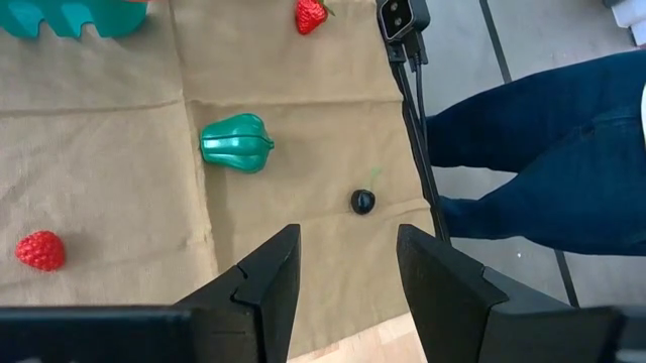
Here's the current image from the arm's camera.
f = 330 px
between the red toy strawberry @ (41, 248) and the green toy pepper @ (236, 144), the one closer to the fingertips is the green toy pepper.
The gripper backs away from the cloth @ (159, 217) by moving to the right.
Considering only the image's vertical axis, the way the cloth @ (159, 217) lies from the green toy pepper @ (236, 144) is down.
